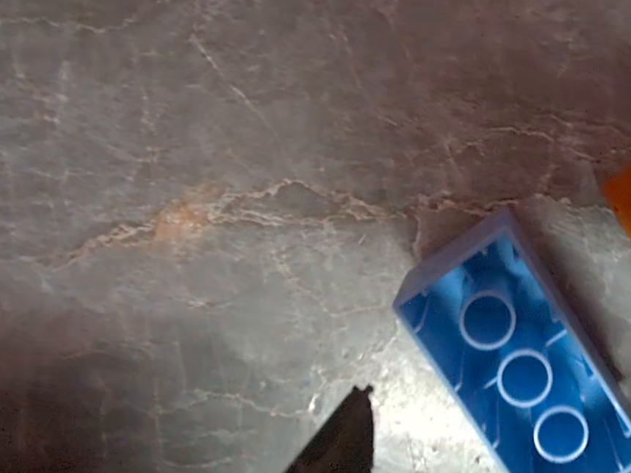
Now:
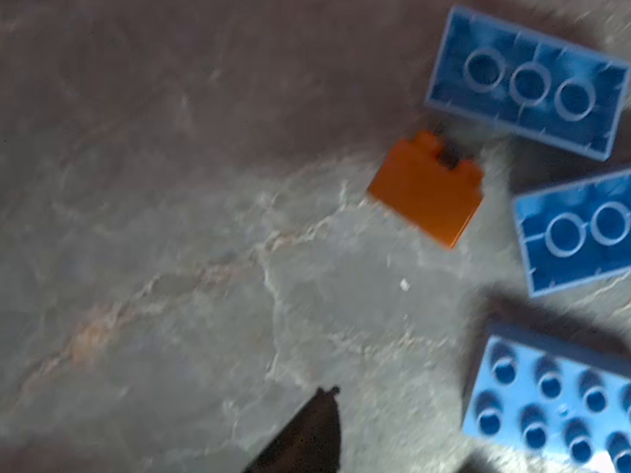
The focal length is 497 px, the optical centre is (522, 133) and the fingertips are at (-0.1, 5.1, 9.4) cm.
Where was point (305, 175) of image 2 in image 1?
[509, 137]
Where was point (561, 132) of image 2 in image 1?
out of view
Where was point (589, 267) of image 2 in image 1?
out of view
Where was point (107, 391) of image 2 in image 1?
[182, 293]
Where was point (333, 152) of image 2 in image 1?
[553, 122]
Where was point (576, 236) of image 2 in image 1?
out of view
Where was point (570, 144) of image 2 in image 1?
out of view
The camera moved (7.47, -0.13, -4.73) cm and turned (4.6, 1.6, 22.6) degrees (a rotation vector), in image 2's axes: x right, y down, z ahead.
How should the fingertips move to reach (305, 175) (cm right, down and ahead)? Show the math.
Same point in image 1: (509, 137)
Lens distortion: small
Without the rotation = (509, 137) rotated by (-4.6, -1.6, -22.6) degrees = (506, 183)
Disparity in x = 506 - 305 = 201 px
Pixels from centre = 506 - 522 = -16 px
Depth = (focal length * move right - pixels from centre * move ahead) / disparity = (497 * 7.47 - (-16) * (-4.73)) / 201 = (3712.59 - 75.68) / 201 = 3636.91 / 201 = 18.1 cm
Right of the camera = (x - centre x) * depth / focal length = (305 - 522) * 18.1 / 497 = -7.9 cm
Down from the camera = (y - centre y) * depth / focal length = (175 - 133) * 18.1 / 497 = 1.5 cm
From the fingertips = (right, down, depth) - fingertips = (-7.9, 1.5, 18.1) - (-0.1, 5.1, 9.4) = (-7.8, -3.6, 8.7) cm
Between the fingers? no
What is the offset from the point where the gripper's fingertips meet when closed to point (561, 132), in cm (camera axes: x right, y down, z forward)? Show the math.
Same point in image 1: out of view, so can't triangulate
Depth by eye ≈ 17.5 cm
Right of the camera = (x - centre x) * depth / focal length = (561 - 522) * 17.5 / 497 = 1.4 cm
Down from the camera = (y - centre y) * depth / focal length = (132 - 133) * 17.5 / 497 = 0.0 cm
From the fingertips = (right, down, depth) - fingertips = (1.4, 0.0, 17.5) - (-0.1, 5.1, 9.4) = (1.5, -5.1, 8.1) cm
Between the fingers? no
